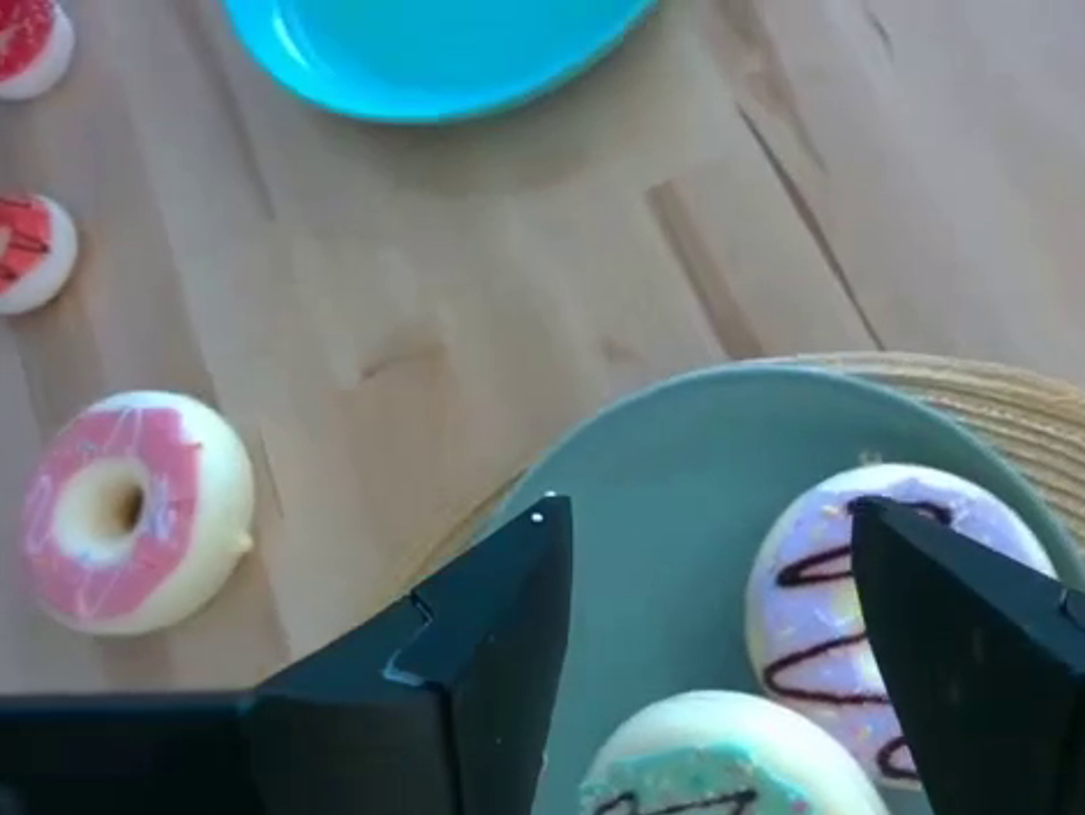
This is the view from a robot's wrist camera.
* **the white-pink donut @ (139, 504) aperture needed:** 3.0 in.
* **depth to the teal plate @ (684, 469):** 9.2 in.
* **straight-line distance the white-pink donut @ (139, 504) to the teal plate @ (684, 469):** 7.5 in.
